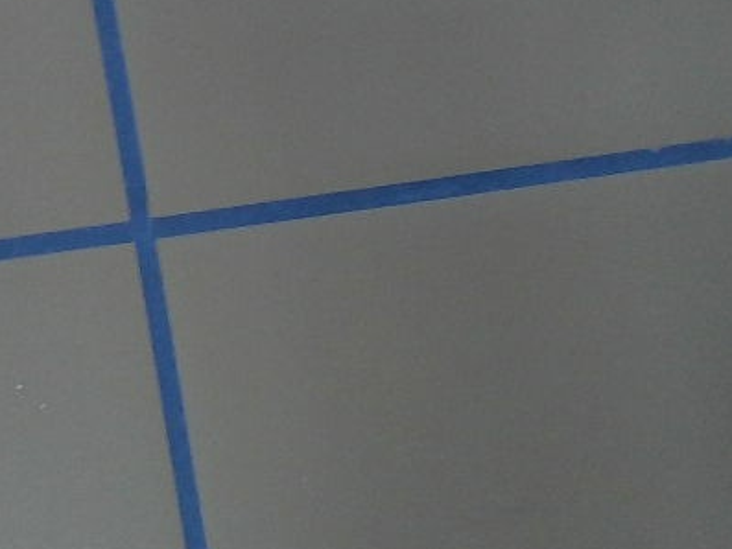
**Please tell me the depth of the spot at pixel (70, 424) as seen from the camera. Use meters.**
0.389

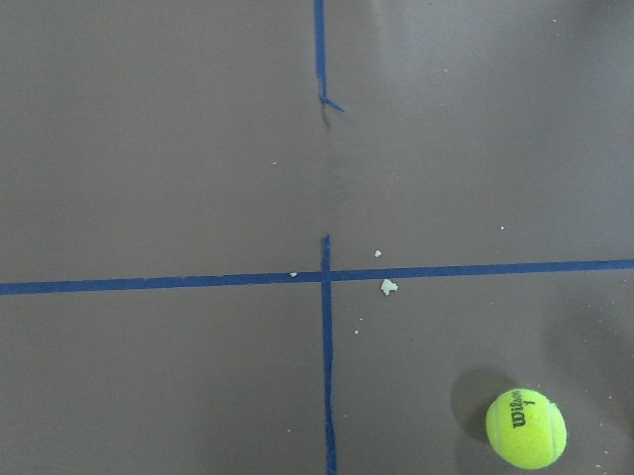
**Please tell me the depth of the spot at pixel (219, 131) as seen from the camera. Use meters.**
0.443

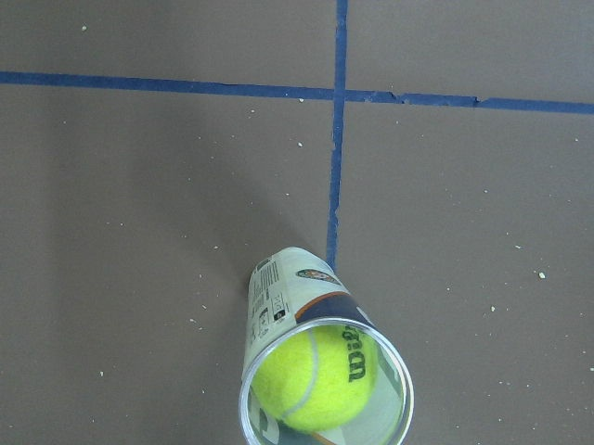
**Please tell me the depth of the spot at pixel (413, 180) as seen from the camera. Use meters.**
0.394

